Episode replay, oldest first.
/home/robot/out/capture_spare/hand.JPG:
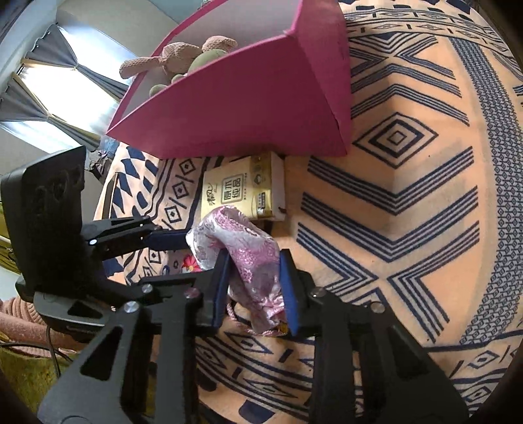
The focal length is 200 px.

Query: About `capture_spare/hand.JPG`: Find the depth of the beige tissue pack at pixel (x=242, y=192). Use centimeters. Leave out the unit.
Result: 15.4
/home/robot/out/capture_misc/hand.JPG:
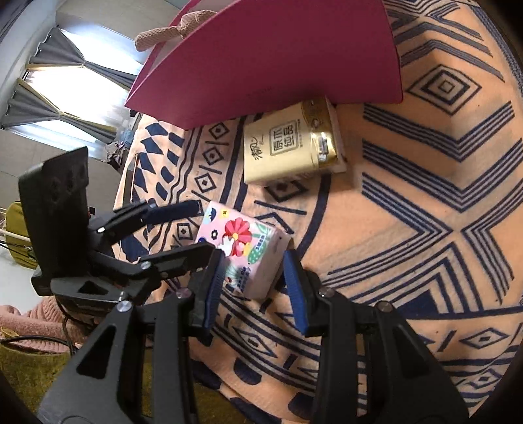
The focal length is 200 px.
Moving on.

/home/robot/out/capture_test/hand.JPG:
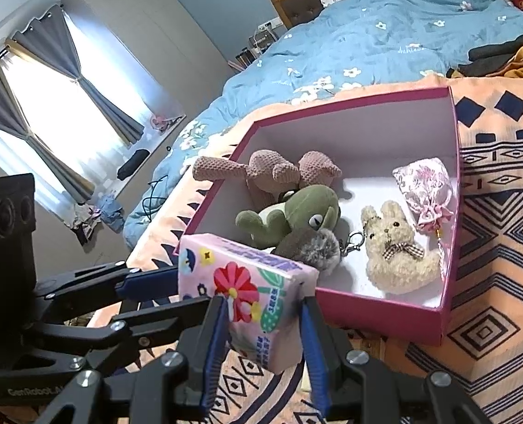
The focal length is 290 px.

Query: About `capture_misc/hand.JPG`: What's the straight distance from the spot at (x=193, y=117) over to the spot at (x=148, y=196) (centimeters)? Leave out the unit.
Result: 17.9
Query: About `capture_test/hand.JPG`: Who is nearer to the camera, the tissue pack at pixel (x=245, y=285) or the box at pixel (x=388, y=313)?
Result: tissue pack
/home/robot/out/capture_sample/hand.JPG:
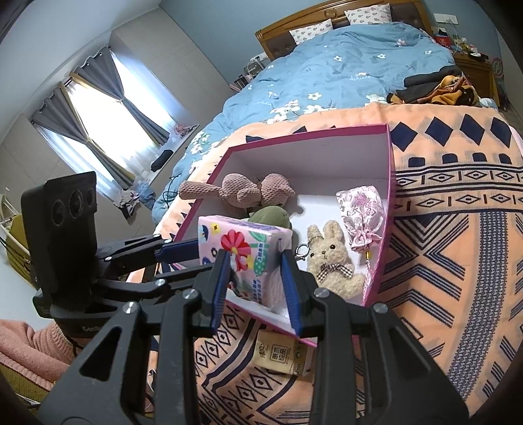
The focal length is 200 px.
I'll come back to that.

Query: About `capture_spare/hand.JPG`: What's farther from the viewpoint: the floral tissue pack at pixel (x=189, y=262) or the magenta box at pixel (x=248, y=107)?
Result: floral tissue pack
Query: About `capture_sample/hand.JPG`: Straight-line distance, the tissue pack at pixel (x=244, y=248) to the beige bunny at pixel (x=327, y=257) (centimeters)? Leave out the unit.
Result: 14.0
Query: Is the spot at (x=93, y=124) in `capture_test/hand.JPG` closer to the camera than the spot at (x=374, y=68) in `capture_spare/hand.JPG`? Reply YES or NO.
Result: NO
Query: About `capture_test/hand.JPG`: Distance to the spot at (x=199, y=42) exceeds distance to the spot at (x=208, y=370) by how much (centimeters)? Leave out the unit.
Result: 246.2
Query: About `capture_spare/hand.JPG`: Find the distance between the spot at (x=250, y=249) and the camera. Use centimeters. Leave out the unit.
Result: 10.6
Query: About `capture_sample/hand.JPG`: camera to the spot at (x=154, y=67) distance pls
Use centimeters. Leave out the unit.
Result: 186.3
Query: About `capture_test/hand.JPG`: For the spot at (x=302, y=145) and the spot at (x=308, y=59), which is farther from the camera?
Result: spot at (x=308, y=59)
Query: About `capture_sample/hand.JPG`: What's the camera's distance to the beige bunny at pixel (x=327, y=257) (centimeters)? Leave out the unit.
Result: 22.2
